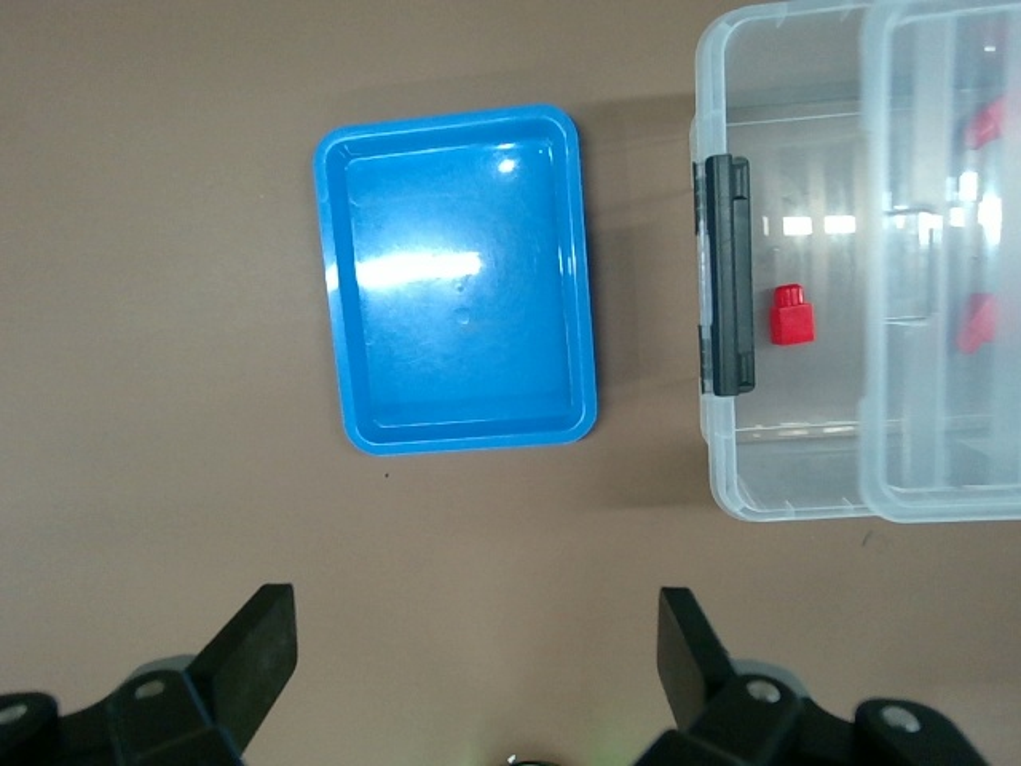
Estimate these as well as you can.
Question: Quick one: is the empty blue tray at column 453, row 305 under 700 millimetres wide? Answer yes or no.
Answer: Yes

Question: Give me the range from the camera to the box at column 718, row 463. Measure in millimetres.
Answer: 485 millimetres from the camera.

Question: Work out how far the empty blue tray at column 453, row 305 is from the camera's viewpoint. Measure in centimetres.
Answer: The empty blue tray at column 453, row 305 sits about 64.6 centimetres away.

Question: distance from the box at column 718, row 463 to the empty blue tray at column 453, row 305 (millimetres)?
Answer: Somewhere around 312 millimetres.

